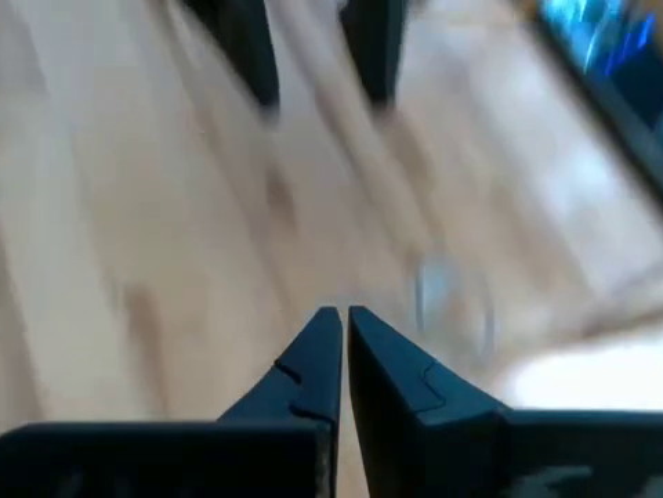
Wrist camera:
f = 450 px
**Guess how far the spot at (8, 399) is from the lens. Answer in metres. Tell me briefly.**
Approximately 0.179 m.

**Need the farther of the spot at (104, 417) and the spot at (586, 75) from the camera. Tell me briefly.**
Farther: the spot at (586, 75)

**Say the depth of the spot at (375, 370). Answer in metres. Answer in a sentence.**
It's 0.075 m away.

